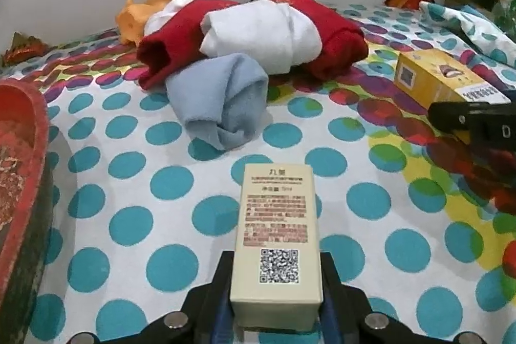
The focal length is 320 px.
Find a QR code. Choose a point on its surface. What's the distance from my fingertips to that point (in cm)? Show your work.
Where the fingertips would meet: pixel (274, 258), depth ≈ 13.1 cm
QR code: pixel (279, 262), depth ≈ 9.9 cm
Ahead = object depth - fingertip depth = 9.9 - 13.1 = -3.2 cm
Right of the fingertips ≈ 0.2 cm
Down from the fingertips ≈ -0.7 cm
Total distance = sqrt(ahead^2 + right^2 + down^2) = sqrt((-3.2)^2 + 0.2^2 + (-0.7)^2) = 3.3 cm
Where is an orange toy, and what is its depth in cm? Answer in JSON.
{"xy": [131, 20], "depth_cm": 26.5}
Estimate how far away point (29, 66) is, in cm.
27.9
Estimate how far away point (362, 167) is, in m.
0.175
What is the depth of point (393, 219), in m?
0.151
